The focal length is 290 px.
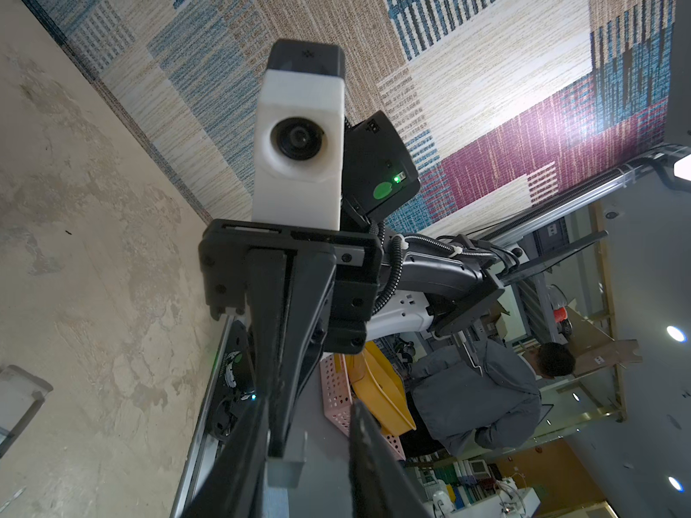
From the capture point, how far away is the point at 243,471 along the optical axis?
0.211 feet

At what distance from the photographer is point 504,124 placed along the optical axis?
63.6 cm

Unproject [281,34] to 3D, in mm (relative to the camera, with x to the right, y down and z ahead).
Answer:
(-115, -376, 496)

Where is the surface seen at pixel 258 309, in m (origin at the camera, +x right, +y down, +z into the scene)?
(-0.039, 0.020, 0.122)

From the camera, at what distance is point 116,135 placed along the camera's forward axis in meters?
0.446

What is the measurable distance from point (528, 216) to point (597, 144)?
17.9 cm

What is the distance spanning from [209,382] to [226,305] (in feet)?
1.042

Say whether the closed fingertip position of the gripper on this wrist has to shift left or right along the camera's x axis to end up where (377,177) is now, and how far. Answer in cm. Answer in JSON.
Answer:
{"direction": "right", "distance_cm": 3.5}

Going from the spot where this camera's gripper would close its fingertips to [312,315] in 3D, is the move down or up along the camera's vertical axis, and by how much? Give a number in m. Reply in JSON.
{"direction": "up", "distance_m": 0.025}

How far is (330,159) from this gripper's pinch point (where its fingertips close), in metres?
0.088

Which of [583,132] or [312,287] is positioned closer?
[312,287]

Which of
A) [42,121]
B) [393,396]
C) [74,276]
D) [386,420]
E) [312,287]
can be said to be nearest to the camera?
[312,287]

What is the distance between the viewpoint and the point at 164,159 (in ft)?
1.864

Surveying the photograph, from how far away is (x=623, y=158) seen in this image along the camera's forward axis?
2.379ft

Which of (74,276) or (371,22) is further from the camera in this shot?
(371,22)

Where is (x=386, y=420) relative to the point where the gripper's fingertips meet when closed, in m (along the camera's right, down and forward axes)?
(0.113, 0.347, 0.699)

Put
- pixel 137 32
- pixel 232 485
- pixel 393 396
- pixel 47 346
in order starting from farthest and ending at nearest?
1. pixel 393 396
2. pixel 137 32
3. pixel 47 346
4. pixel 232 485

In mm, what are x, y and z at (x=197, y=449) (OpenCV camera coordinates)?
(-190, 227, 353)

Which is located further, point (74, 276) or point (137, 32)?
point (137, 32)

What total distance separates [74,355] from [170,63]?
497mm

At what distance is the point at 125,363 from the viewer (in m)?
0.306

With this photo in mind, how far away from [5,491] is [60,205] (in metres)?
0.271

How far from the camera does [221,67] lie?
50.9 centimetres

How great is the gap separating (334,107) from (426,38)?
0.553m

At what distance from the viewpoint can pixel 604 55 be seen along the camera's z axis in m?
0.601

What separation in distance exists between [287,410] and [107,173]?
48.2 cm

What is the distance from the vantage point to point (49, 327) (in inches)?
9.80
